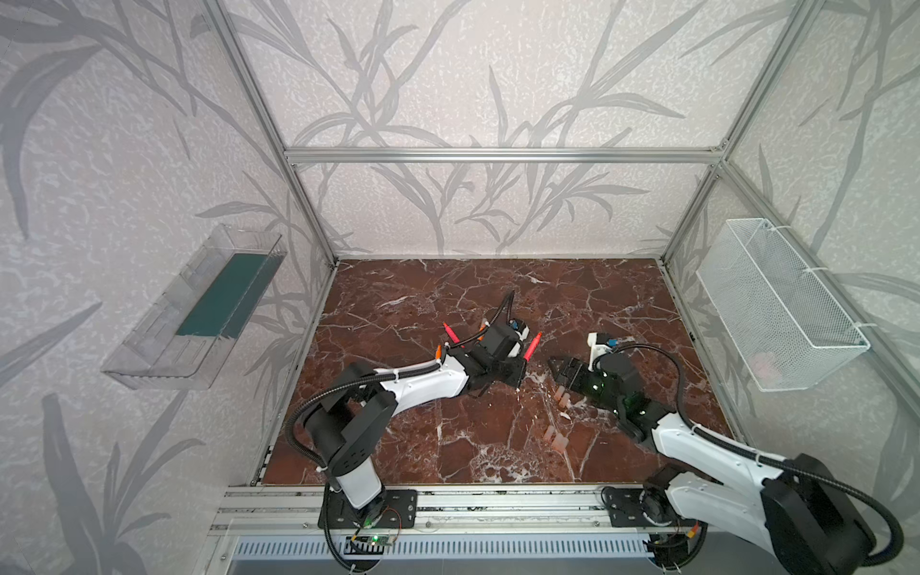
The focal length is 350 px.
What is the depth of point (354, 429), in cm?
45.7
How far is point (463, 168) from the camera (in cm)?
102.2
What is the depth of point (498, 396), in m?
0.92
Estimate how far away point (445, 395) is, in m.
0.61
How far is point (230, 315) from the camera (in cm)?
62.3
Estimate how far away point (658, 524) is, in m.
0.72
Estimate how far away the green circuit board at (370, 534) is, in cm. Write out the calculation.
Edges: (348, 534), (391, 534)
Real size ≈ 8.5 cm
Size in pixels = 391 - 348 = 43 px
Depth = focal length × real size / size in pixels = 350 × 8.5 / 43 = 69.2 cm
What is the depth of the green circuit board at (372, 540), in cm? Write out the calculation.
Edges: (347, 540), (397, 540)
Real size ≈ 10.0 cm
Size in pixels = 397 - 347 = 50 px
Depth = focal length × real size / size in pixels = 350 × 10.0 / 50 = 70.0 cm
